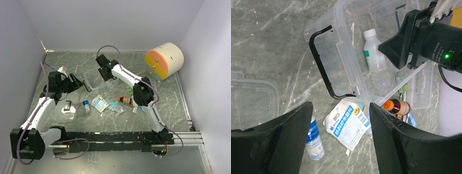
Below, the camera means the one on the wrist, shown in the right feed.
The distance of the spot at pixel (358, 82) from the white packet seen at (348, 125) is about 15 cm.
The spot at pixel (365, 28) is at a depth of 37 cm.
The camera is separated from the small blue-labelled bottle seen at (313, 137) by 26 cm.
Between the spot at pixel (423, 8) and the orange cap seen at (388, 105), the nearer to the camera turns out to be the orange cap seen at (388, 105).
From the lens, the white packet seen at (348, 125) is about 32 cm away.
The spot at pixel (295, 5) sits 25 cm from the camera.
